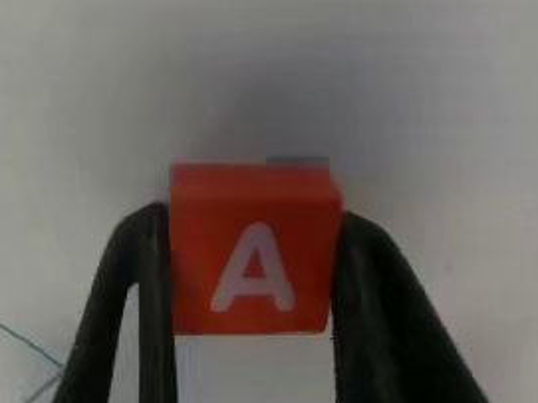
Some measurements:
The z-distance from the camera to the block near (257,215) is 10.9 centimetres.
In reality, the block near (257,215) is 2.8 centimetres wide.
